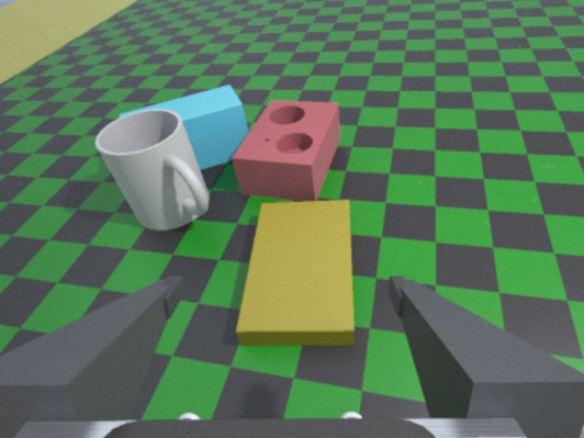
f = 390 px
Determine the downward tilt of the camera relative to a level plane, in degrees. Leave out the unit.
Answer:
43
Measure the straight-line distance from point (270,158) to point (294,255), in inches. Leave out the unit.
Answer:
3.9
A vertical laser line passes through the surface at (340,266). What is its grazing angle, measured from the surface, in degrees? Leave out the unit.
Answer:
90
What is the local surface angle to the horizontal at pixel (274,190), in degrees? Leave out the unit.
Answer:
90
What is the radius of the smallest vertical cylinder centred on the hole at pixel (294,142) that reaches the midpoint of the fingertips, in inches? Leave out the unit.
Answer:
8.4
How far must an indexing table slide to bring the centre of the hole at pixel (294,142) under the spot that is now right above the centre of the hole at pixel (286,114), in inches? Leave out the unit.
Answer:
2.1
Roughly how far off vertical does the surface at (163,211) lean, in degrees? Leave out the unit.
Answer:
0
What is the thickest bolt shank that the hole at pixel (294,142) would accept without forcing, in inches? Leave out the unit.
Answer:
1.4
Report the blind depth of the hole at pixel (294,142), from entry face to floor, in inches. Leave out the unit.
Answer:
0.7
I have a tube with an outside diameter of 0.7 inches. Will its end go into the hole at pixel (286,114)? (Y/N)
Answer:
Y
